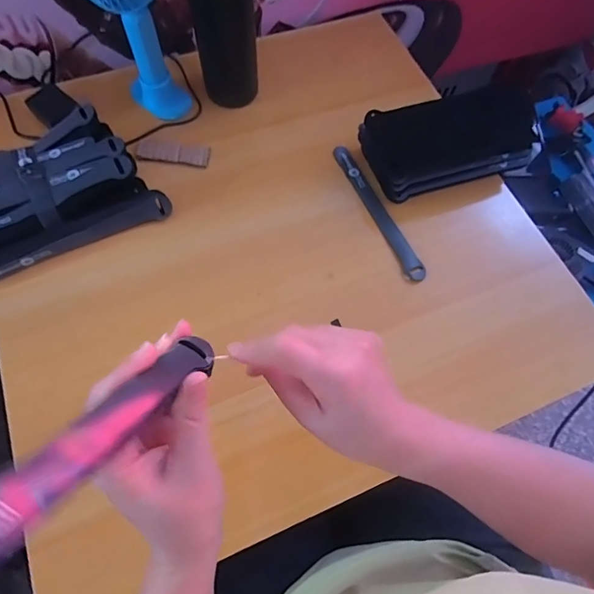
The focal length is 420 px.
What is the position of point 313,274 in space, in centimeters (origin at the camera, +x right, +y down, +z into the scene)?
(1.8, -2.5, 46.9)

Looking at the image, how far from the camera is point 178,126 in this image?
21.83 inches

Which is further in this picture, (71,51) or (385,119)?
(71,51)

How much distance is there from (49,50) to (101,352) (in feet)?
1.467

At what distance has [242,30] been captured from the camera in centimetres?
51.3

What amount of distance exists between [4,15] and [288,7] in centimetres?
38.3

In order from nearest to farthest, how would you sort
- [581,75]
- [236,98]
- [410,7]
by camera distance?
[236,98] < [410,7] < [581,75]

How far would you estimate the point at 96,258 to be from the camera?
456 mm

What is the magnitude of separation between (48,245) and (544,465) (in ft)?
1.654

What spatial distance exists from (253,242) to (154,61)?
259 millimetres

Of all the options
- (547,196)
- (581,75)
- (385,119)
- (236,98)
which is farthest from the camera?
(581,75)

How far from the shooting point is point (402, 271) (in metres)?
0.477

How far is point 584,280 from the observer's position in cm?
57.9

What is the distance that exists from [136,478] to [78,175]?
36.5 centimetres

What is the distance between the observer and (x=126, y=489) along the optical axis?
0.735ft

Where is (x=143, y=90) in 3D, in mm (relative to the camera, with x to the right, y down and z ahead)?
(-204, -274, 568)

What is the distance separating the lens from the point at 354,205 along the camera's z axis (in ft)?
1.635

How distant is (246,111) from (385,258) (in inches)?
11.19

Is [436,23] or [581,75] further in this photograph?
[581,75]

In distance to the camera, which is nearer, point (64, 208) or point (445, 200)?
point (64, 208)

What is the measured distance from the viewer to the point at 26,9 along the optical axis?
21.16 inches

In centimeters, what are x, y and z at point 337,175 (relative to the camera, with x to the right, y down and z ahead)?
(4.9, -14.9, 52.2)

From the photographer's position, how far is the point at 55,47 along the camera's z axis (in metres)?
0.583
